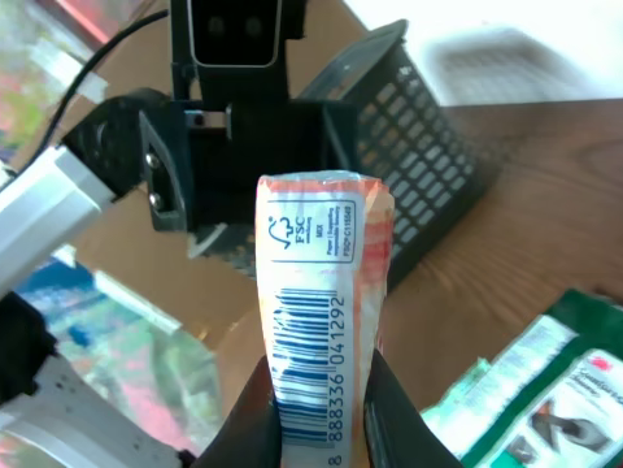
### From where this photo was taken, how far away is pixel column 483, row 436?
36.6 cm.

### hey which is further back, pixel column 65, row 170 or pixel column 318, row 302
Pixel column 65, row 170.

### Let me know the depth of pixel column 391, row 329.
61.5 cm.

### the depth at pixel column 43, row 20?
81.7 cm.

### I'd like the distance from the camera to pixel column 351, row 206.
6.8 cm.

### Depth of pixel column 170, row 225 from the viewer?
20.6 cm.

### I'd like to know the distance between pixel column 351, row 206 and pixel column 391, row 329.
57.7 cm.

